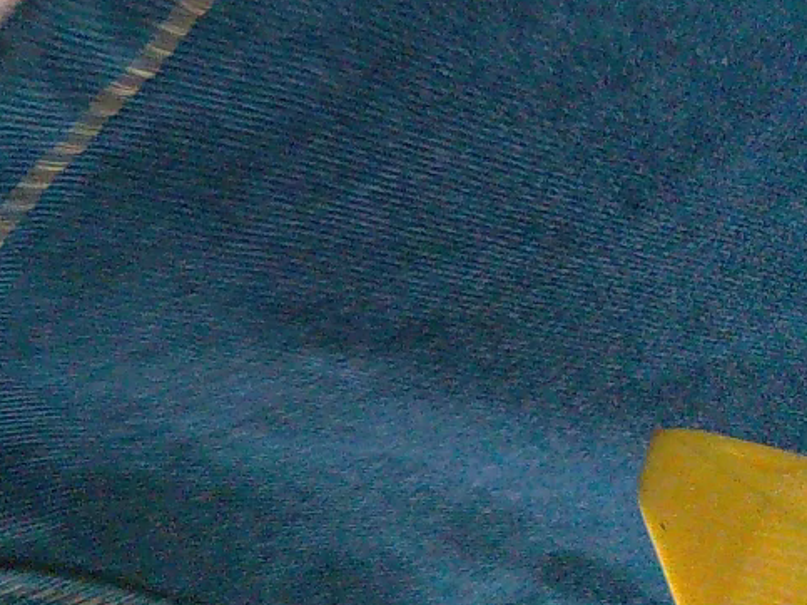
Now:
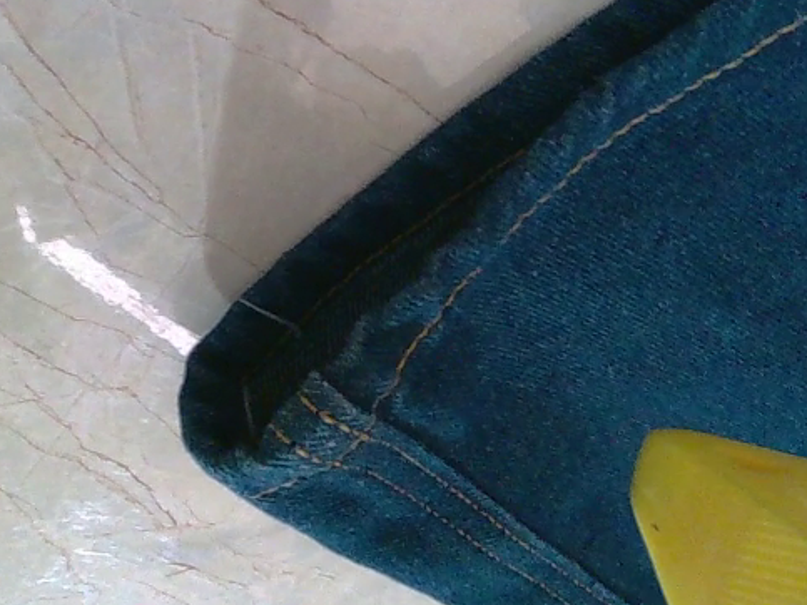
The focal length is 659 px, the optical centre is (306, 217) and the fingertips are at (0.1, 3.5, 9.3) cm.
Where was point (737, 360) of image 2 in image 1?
[379, 397]
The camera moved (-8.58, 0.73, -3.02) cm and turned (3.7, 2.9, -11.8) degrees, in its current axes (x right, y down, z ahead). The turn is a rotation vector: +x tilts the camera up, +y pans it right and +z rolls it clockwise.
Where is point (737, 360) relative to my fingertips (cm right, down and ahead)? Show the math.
Match in image 1: (379, 397)
Lens distortion: small
With the camera's turn undone = (379, 397) rotated by (-3.7, -2.9, 11.8) degrees = (303, 451)
Disparity in x = 303 - 737 = -434 px
Pixels from centre = 303 - 306 = -3 px
Depth = (focal length * move right - pixels from centre * move ahead) / disparity = (659 * (-8.58) - (-3) * (-3.02)) / (-434) = (-5654.22 - 9.06) / (-434) = -5663.28 / (-434) = 13.0 cm
Right of the camera = (x - centre x) * depth / focal length = (737 - 306) * 13.0 / 659 = 8.5 cm
Down from the camera = (y - centre y) * depth / focal length = (360 - 217) * 13.0 / 659 = 2.8 cm
Offset = (right, down, depth) - fingertips = (8.5, 2.8, 13.0) - (0.1, 3.5, 9.3) = (8.4, -0.7, 3.7) cm
Would closing now pinch that exact spot? no
